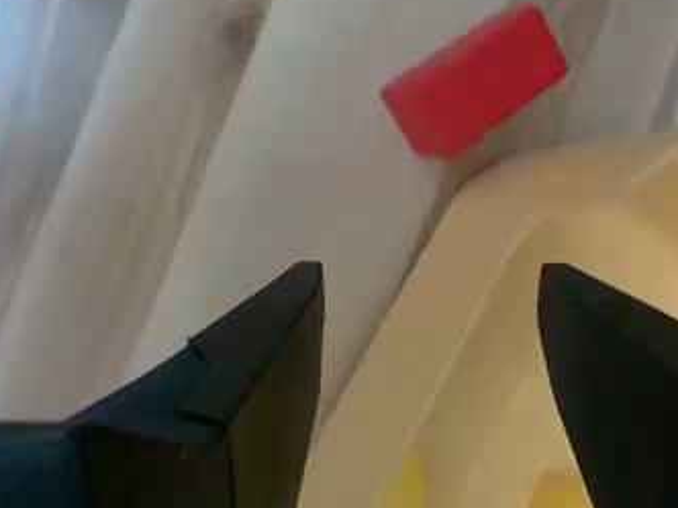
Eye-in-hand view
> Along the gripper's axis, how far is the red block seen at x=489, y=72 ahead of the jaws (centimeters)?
~14.0 cm.
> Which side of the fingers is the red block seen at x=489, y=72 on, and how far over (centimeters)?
Right by 3.0 cm.
